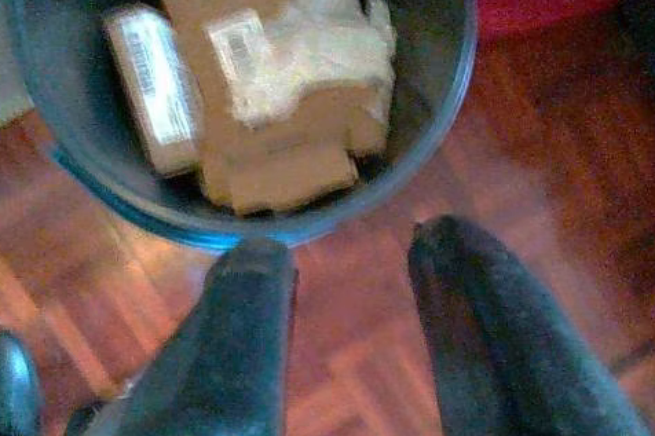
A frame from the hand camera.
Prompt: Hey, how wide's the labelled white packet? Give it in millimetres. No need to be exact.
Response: approximately 51 millimeters

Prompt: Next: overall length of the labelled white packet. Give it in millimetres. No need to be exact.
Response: approximately 136 millimeters

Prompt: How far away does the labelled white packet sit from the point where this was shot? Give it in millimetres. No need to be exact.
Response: approximately 438 millimeters

